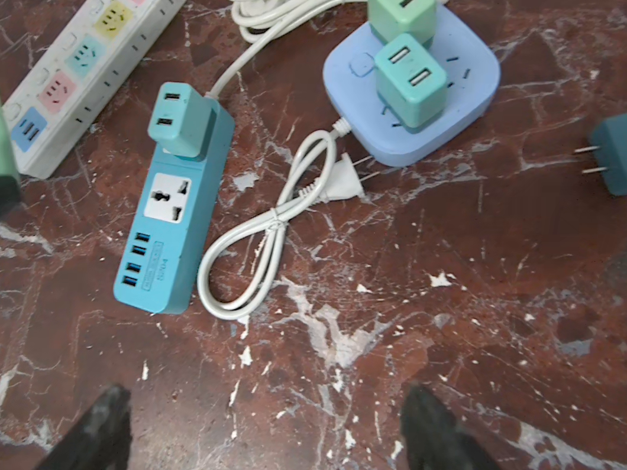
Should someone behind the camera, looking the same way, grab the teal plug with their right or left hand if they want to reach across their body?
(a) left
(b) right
b
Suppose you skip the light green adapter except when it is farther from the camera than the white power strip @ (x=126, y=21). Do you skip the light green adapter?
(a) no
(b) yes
b
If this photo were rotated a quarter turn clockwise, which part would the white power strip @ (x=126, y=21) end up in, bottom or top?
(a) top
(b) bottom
a
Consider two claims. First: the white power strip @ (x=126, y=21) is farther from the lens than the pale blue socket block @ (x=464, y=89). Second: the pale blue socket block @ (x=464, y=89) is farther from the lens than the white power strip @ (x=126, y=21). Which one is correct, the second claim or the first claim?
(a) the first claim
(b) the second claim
a
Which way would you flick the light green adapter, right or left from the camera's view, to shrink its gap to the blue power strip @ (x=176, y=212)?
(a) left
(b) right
a
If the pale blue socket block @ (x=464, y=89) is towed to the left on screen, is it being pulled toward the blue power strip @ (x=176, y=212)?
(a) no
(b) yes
b
